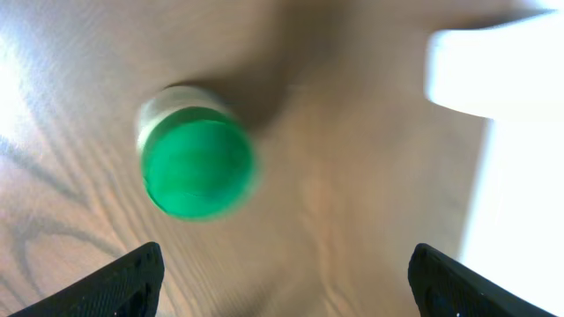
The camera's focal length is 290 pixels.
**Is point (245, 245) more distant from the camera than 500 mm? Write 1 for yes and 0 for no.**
0

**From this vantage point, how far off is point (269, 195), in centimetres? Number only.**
31

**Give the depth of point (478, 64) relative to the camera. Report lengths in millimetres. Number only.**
288

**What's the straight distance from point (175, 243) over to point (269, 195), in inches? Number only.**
4

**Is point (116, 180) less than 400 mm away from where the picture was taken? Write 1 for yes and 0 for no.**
1

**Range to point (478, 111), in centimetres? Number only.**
31

